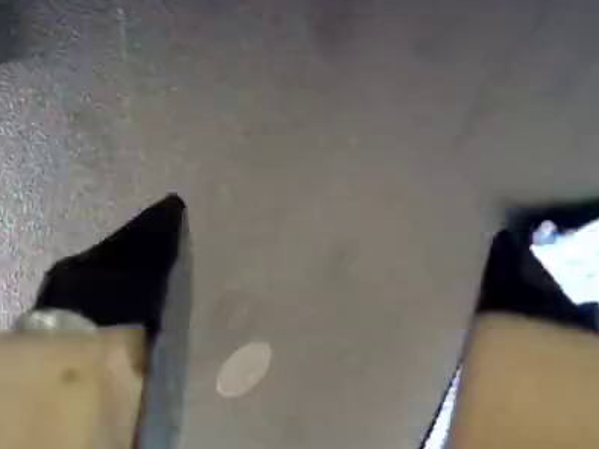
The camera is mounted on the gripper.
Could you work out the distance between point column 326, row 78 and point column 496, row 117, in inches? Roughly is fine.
Around 3 in
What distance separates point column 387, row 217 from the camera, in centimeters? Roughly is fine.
Around 28 cm
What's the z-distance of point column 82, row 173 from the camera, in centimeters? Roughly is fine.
Around 21 cm
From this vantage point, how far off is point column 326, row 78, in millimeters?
Around 235 mm
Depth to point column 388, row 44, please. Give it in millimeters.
Around 241 mm
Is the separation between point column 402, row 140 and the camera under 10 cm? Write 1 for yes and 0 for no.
0
